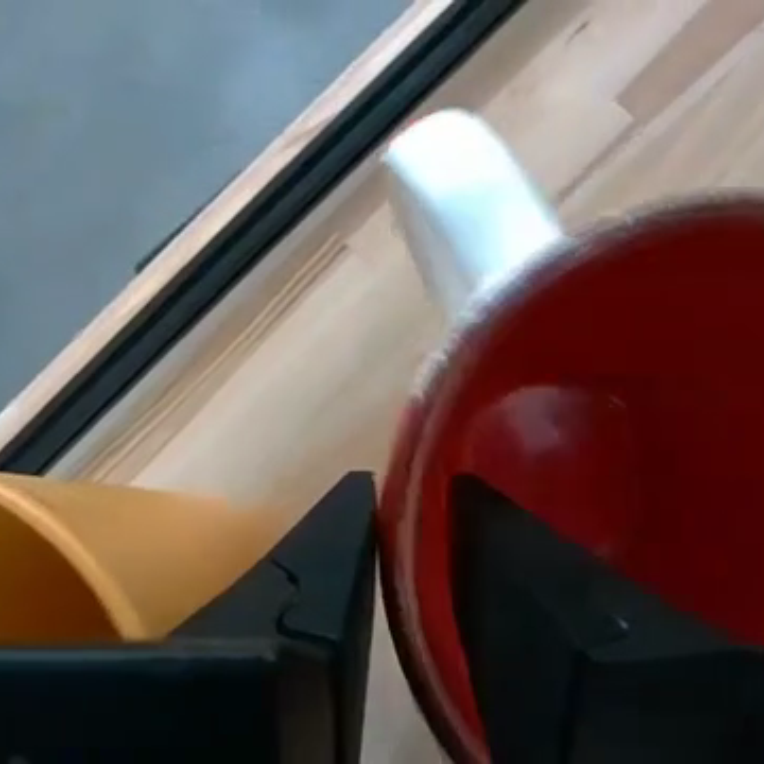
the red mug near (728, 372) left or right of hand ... right
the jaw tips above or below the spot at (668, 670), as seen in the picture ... above
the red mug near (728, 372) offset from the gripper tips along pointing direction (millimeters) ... 35
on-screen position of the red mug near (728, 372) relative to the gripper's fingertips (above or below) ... above
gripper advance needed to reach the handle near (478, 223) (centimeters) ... 4.8
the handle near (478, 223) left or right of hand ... right
